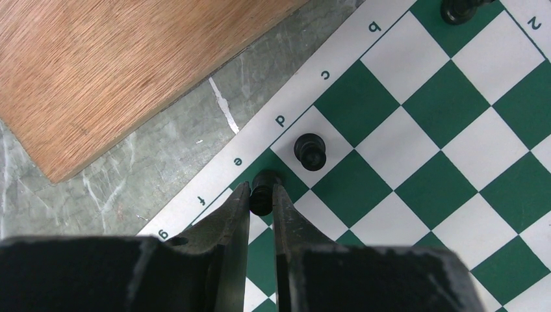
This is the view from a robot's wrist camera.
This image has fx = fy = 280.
the board located at <420, 92> offset from gripper (L/R) (cm; use signs: + is right): 9
the black pawn located at <308, 144> left/right of gripper: right
